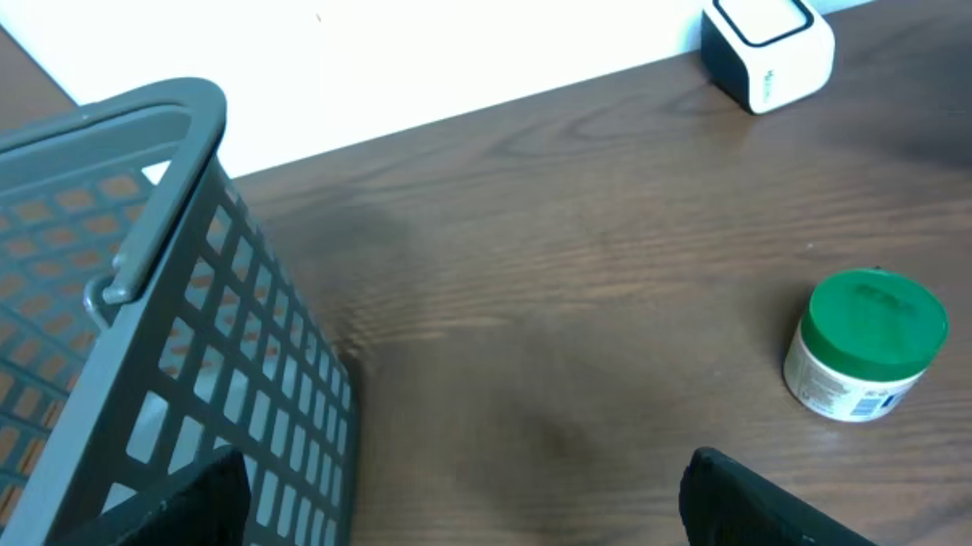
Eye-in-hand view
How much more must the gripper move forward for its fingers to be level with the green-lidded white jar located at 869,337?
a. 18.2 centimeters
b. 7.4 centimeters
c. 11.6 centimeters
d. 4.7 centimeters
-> a. 18.2 centimeters
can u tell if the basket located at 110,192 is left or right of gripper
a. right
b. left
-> b. left
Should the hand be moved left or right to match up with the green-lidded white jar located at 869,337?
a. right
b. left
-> a. right
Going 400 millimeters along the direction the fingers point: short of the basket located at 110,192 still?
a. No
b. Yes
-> a. No
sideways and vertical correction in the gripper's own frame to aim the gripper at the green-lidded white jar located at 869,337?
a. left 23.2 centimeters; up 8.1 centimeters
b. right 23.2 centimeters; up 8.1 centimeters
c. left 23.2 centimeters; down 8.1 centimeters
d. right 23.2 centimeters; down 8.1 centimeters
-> d. right 23.2 centimeters; down 8.1 centimeters
